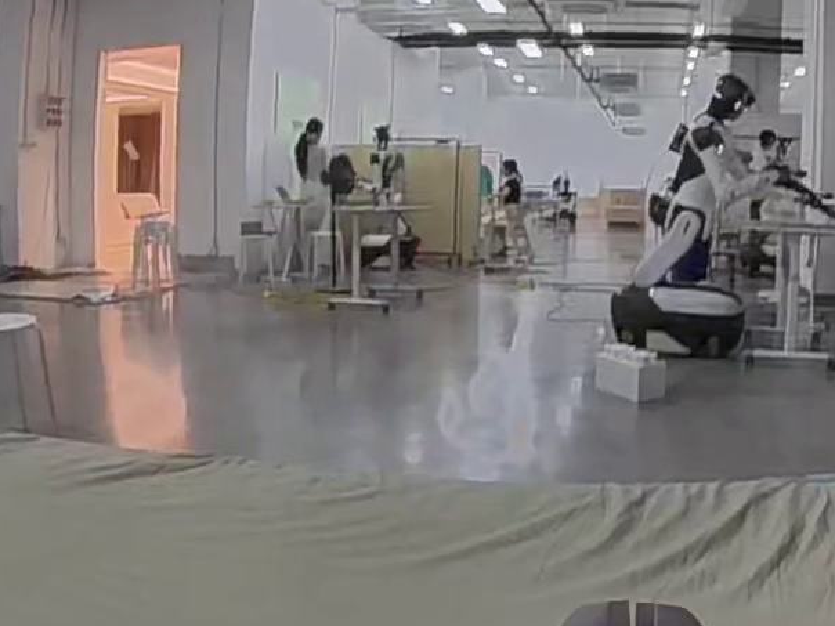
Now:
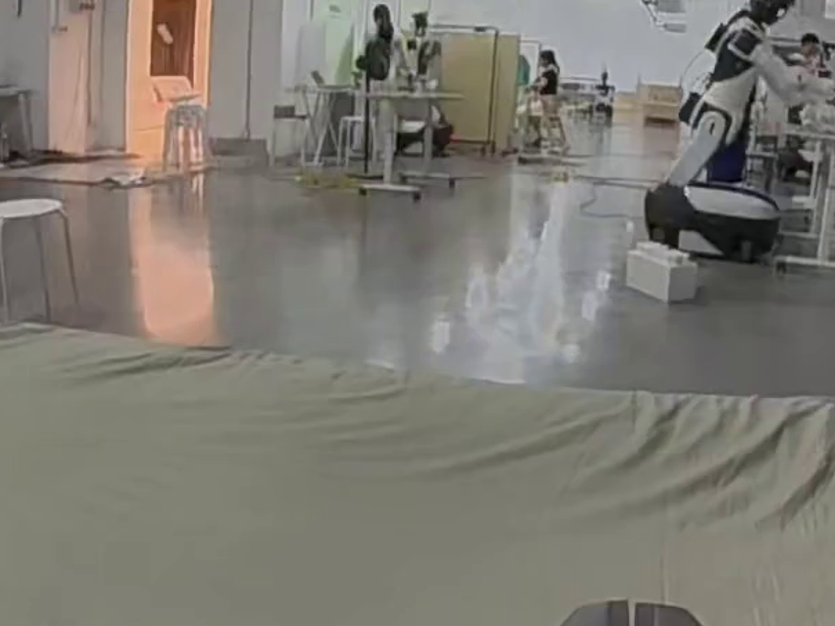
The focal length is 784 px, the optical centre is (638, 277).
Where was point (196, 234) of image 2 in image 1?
[167, 351]
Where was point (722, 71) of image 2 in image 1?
[687, 170]
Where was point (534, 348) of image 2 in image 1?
[509, 455]
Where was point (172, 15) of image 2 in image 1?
[137, 132]
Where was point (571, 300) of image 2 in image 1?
[544, 406]
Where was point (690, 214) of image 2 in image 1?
[656, 315]
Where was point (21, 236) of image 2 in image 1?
out of view
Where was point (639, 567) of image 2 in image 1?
out of view
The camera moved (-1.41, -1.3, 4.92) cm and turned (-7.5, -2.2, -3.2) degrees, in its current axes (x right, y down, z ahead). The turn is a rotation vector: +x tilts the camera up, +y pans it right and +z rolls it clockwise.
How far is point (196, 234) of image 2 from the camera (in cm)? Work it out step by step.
In image 1: (167, 351)
Lens distortion: too large to triangulate
Depth ≈ 406.4 cm
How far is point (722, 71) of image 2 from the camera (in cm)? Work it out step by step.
In image 1: (687, 170)
Lens distortion: small
Corrected for the turn = (687, 170) rotated by (7.5, 2.2, 3.2) degrees = (728, 66)
Disparity in x = 728 - 722 = 6 px, too small to triangulate
Depth ≈ 397.9 cm
